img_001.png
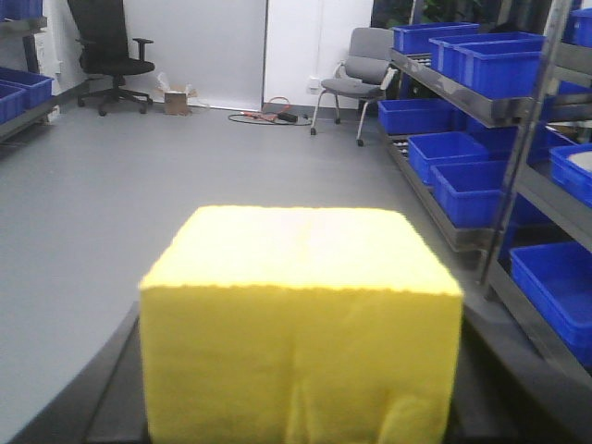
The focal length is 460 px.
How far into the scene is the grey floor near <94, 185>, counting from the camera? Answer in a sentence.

The distance from the camera to the grey floor near <94, 185> is 2.51 meters.

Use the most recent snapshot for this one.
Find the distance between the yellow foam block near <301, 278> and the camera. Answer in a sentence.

The yellow foam block near <301, 278> is at a depth of 0.07 meters.

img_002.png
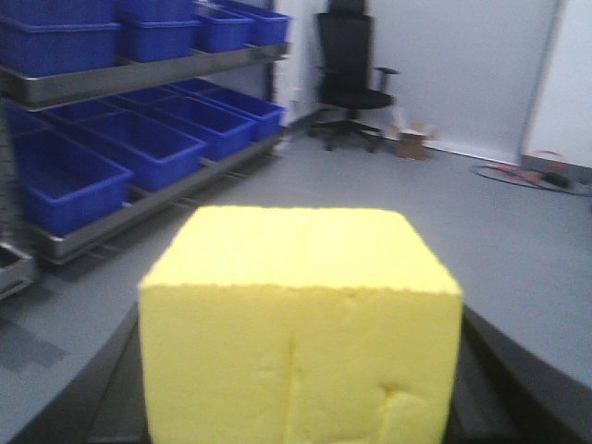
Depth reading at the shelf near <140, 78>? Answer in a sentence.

The image puts the shelf near <140, 78> at a depth of 1.78 meters.

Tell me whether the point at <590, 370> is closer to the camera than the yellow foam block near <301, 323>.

no

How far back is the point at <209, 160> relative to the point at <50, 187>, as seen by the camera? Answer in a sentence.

From the camera, the point at <209, 160> is more distant than the point at <50, 187> by 0.70 meters.

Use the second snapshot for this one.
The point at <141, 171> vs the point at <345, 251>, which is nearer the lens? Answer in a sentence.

Between the point at <141, 171> and the point at <345, 251>, the one more in the foreground is the point at <345, 251>.

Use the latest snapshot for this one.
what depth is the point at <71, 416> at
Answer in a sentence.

By my estimate, the point at <71, 416> is 0.08 meters from the camera.

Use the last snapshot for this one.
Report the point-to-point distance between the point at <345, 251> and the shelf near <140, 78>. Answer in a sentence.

The point at <345, 251> and the shelf near <140, 78> are 1.87 meters apart.

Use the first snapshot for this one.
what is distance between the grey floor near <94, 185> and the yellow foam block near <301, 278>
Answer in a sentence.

The distance of the grey floor near <94, 185> from the yellow foam block near <301, 278> is about 2.68 meters.

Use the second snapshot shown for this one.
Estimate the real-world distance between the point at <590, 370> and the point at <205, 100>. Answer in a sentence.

Going straight from the point at <590, 370> to the point at <205, 100> covers 2.42 meters.

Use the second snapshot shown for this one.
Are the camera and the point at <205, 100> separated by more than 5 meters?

no

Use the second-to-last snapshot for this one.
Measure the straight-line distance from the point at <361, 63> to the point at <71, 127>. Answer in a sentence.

Measured in 3D, the distance from the point at <361, 63> to the point at <71, 127> is 2.32 meters.

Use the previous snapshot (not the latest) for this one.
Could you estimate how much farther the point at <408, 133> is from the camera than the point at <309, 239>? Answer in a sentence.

The additional distance from the camera to the point at <408, 133>, beyond the point at <309, 239>, is 3.12 meters.

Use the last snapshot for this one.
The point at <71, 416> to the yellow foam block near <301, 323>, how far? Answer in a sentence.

Measured point to point, the point at <71, 416> and the yellow foam block near <301, 323> are 0.04 meters apart.

